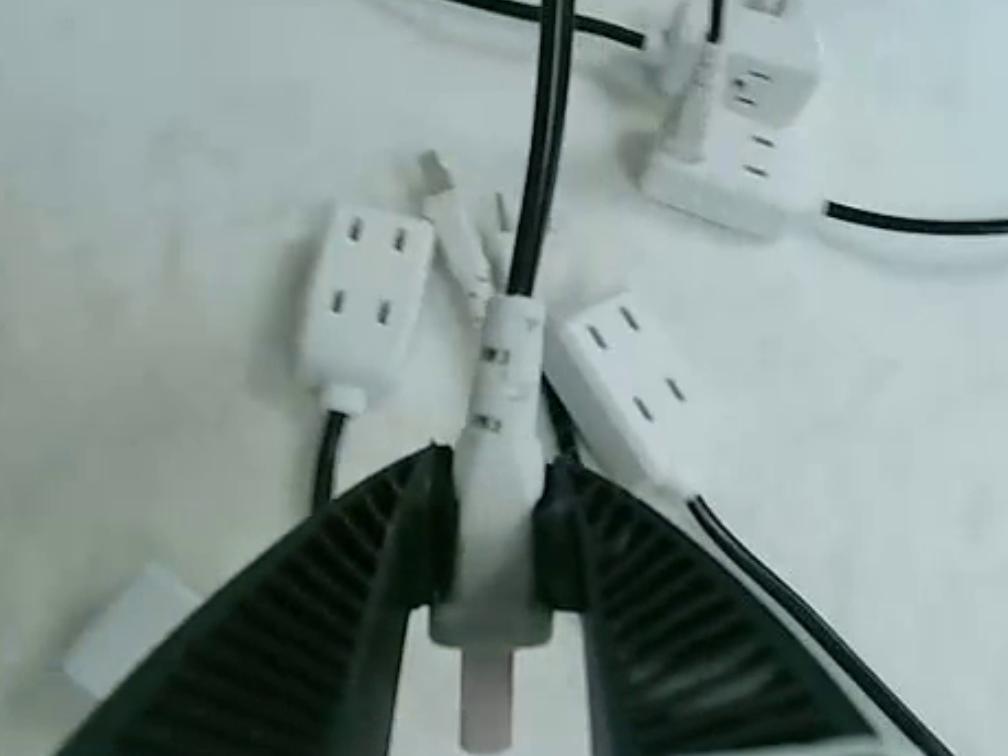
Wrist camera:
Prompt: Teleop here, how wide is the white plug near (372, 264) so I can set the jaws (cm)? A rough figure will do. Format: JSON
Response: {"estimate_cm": 3}

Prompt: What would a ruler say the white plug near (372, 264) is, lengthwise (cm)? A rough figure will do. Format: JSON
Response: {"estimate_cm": 6}

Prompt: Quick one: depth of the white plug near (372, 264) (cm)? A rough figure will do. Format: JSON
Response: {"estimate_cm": 26}

